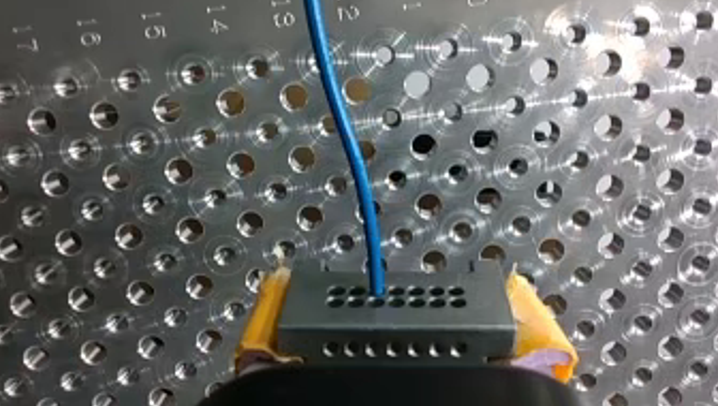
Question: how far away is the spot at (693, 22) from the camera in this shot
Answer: Its depth is about 19.8 cm.

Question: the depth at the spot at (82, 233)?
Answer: 21.8 cm from the camera.

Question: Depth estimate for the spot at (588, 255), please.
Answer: Depth: 21.6 cm.

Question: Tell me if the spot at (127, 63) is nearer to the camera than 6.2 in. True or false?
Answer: False

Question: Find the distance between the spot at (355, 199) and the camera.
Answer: The camera is 21.3 cm from the spot at (355, 199).

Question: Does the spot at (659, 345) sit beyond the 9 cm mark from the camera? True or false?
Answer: True

